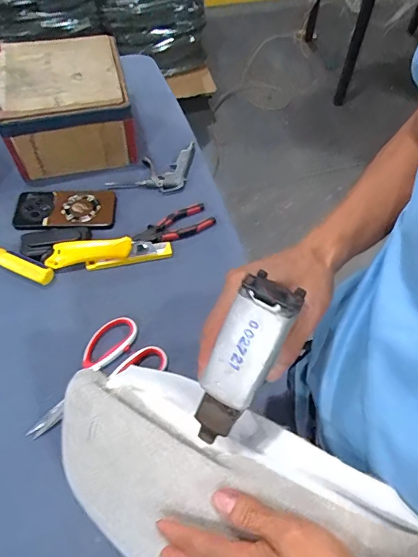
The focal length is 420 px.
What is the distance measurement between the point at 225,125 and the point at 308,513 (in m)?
1.88

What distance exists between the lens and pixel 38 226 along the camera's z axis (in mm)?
687

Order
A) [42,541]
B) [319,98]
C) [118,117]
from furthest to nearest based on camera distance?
[319,98] > [118,117] > [42,541]

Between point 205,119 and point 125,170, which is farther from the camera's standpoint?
point 205,119

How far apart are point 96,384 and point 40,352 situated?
0.23 m

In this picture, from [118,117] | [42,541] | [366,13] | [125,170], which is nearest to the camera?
[42,541]

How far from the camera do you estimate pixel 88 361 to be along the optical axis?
557mm

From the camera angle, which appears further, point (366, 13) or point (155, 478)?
point (366, 13)

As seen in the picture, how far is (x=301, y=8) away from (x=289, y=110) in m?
0.67

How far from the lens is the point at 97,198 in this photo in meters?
0.73

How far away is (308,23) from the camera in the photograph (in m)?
2.22

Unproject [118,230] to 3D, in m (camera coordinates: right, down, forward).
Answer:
(-0.147, -0.078, 0.676)

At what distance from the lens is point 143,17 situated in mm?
1784

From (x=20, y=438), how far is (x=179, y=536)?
0.27 metres

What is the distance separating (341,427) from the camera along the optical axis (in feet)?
1.15

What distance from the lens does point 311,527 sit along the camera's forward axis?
0.28 m

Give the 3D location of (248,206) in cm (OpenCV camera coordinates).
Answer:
(16.4, -30.1, 174.7)

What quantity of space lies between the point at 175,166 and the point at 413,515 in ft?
2.07

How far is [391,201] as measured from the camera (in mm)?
361

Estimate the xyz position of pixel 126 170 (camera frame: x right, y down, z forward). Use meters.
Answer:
(-0.153, -0.199, 0.773)

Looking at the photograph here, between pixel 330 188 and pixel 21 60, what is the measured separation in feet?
4.47

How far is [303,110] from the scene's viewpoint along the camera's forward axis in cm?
202.8

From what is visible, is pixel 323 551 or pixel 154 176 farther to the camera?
pixel 154 176
